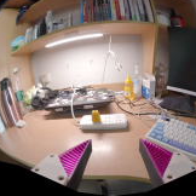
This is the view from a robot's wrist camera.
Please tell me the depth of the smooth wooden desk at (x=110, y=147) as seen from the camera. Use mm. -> It's 301 millimeters away.
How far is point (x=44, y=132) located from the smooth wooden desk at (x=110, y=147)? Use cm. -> ~29.5 centimeters
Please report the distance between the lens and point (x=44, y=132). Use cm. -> About 40.3 centimeters from the camera.
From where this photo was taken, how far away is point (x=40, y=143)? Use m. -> I'd say 0.335 meters.
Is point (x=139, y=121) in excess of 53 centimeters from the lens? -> No.
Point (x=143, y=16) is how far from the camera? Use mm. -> The depth is 414 millimeters.
